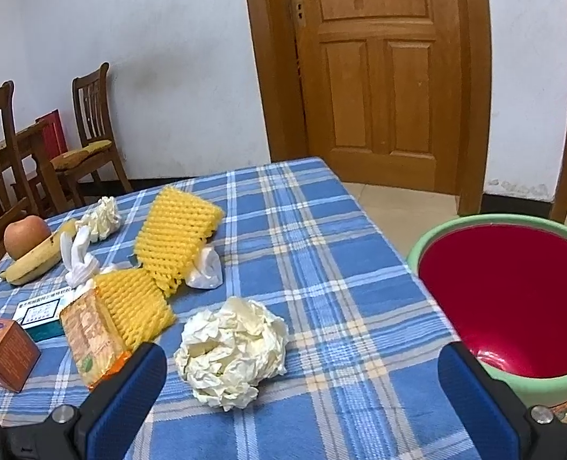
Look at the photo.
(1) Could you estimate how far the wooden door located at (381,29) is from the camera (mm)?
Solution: Approximately 1242 mm.
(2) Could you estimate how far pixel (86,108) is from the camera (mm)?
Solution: Approximately 1695 mm.
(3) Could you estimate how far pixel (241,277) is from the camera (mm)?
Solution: Approximately 284 mm.
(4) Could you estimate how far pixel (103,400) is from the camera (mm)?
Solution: Approximately 69 mm.
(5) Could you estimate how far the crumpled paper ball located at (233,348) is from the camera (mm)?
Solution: Approximately 163 mm.
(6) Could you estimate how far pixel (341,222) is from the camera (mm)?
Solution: Approximately 341 mm.
